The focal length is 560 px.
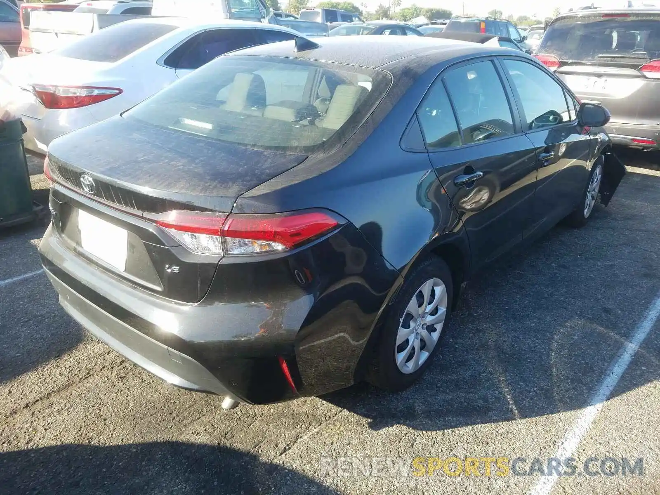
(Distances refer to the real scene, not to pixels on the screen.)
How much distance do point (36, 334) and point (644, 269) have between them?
13.7 ft

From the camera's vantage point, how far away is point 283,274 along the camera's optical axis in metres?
2.00

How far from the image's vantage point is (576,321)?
3480mm

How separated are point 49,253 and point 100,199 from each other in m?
0.59

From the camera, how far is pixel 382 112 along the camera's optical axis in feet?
8.13

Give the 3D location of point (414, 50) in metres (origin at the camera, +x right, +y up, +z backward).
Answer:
(0.45, 1.05, -2.98)

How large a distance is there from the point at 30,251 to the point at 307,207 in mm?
3188

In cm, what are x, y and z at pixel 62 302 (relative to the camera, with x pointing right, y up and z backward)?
(-132, -27, -276)

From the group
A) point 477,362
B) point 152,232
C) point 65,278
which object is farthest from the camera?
point 477,362

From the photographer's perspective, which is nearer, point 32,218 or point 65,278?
point 65,278

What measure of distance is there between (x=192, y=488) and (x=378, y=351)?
3.08 ft

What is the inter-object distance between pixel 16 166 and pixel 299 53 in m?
2.94

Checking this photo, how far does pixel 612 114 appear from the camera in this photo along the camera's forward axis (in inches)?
245

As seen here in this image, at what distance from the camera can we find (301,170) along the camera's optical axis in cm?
215

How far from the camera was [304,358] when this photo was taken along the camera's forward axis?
2.13 metres

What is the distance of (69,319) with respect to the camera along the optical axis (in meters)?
3.33

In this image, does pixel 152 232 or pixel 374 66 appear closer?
pixel 152 232

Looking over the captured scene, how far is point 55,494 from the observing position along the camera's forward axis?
2170 mm

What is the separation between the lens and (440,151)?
271cm

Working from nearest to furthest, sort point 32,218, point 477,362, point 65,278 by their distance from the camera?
point 65,278 < point 477,362 < point 32,218

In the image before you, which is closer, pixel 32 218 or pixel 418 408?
pixel 418 408

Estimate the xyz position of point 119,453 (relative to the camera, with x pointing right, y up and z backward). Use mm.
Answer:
(-892, -874, -2381)

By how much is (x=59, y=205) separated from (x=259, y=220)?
1.15 m
